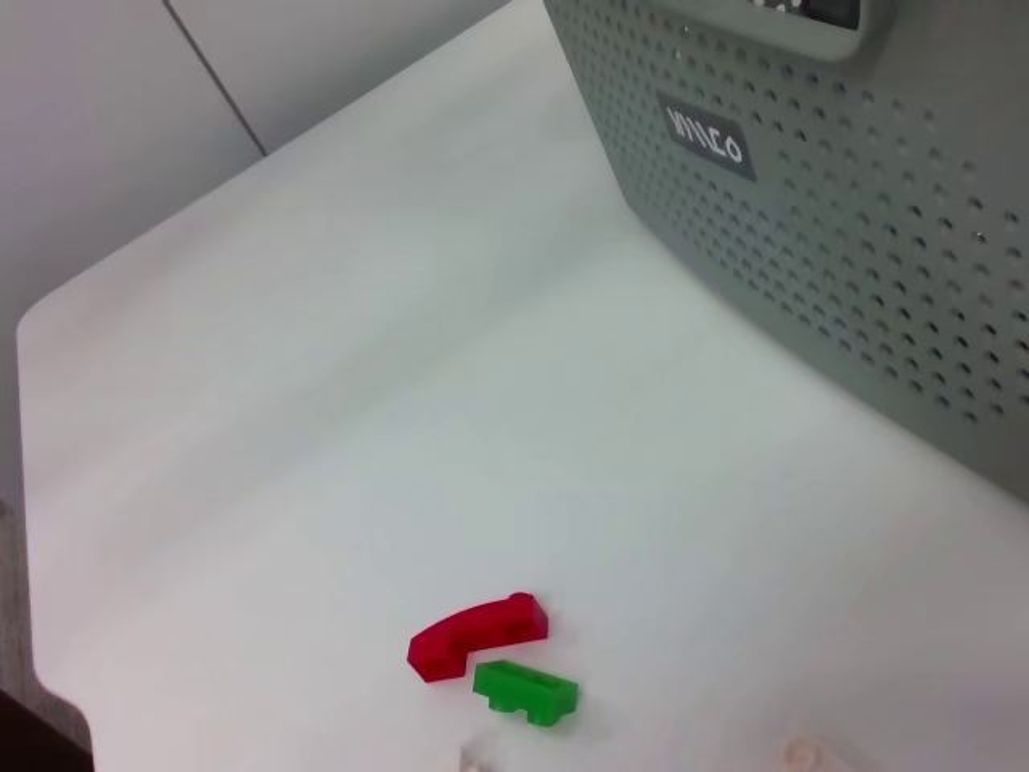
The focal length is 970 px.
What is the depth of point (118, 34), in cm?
73.6
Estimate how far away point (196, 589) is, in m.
0.438
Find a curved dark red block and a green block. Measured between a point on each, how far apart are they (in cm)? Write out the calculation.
Curved dark red block: at (512, 620), depth ~ 33.6 cm
Green block: at (512, 687), depth ~ 31.7 cm
Difference across the image ~ 1.7 cm
Depth difference = 33.6 - 31.7 = 1.9 cm
Total distance = sqrt(difference across the image**2 + depth difference**2) = sqrt(1.7**2 + 1.9**2) = 2.5 cm
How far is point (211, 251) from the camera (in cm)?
68.0
